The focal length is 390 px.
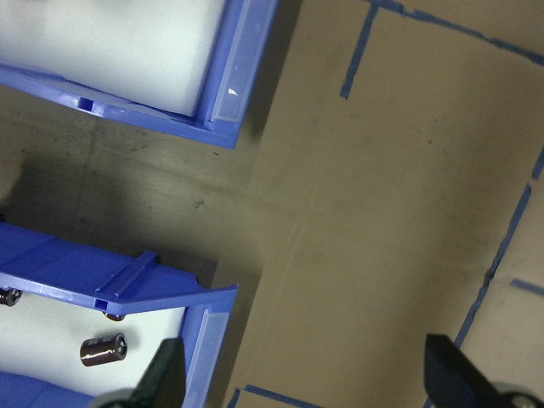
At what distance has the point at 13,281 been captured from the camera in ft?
1.08

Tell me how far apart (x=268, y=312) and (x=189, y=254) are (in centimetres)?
11.8

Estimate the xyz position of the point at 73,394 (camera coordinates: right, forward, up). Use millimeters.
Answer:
(-239, 464, -227)

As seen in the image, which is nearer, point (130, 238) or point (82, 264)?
point (82, 264)

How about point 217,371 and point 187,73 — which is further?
point 217,371

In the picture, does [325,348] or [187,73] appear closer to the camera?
[187,73]

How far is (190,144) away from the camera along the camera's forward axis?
1.450 feet

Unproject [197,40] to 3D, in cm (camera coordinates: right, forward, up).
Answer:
(-7.9, 39.9, 16.5)

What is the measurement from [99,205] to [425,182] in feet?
1.24

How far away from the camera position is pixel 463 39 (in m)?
0.42

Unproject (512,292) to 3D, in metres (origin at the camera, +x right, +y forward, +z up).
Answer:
(0.286, 0.473, -0.108)

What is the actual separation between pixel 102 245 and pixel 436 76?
425 mm

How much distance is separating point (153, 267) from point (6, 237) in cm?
15.5

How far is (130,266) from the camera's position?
1.370 ft

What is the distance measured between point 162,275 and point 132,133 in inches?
6.38

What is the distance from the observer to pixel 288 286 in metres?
0.47

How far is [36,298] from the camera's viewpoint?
447 millimetres

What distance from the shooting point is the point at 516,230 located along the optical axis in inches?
18.05

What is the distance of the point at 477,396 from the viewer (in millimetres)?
109

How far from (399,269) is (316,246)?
10.4 cm

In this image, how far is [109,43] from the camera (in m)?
0.40
